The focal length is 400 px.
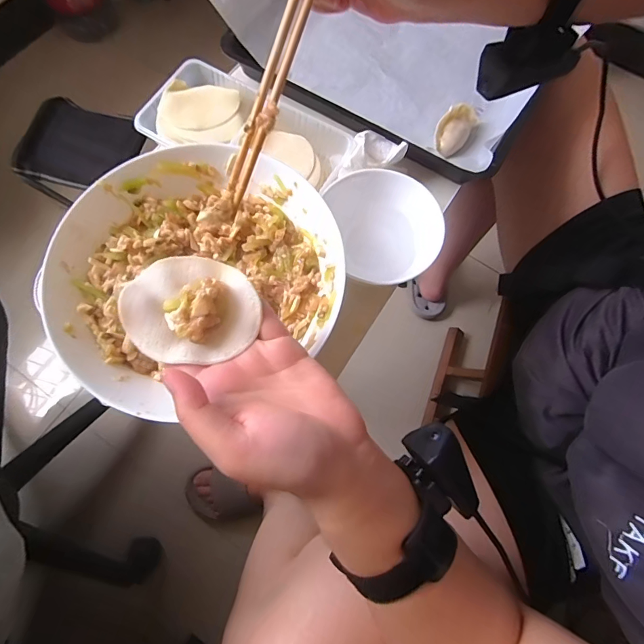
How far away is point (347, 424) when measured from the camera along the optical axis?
22.5 cm

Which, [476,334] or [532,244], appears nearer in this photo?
[532,244]

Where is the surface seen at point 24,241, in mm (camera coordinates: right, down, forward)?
(-832, -224, 1119)

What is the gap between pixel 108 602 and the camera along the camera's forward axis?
0.694 m

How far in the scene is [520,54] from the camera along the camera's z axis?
27.6cm

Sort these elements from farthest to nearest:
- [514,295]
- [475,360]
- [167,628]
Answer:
1. [475,360]
2. [167,628]
3. [514,295]

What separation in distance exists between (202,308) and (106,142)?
720 millimetres

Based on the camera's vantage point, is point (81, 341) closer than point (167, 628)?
Yes

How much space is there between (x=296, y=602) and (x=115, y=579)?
1.646 ft

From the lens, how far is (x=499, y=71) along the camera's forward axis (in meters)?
0.287

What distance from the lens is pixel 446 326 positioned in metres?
0.905

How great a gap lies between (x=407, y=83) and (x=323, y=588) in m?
0.515

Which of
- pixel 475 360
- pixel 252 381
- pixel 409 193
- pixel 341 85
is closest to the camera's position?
pixel 252 381

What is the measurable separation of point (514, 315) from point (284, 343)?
1.494ft

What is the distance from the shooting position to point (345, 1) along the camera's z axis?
0.754 feet

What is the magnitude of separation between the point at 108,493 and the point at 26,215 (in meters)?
0.789

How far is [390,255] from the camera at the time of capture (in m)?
0.375

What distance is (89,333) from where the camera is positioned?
11.99 inches

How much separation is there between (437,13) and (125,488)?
38.80 inches

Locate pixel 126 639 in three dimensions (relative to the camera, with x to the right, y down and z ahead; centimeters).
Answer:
(-31.7, 51.5, 64.9)

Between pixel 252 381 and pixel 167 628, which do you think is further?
pixel 167 628

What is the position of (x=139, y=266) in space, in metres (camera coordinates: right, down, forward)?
(-0.144, -0.044, 0.318)

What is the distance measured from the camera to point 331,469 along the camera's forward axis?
20.1 cm
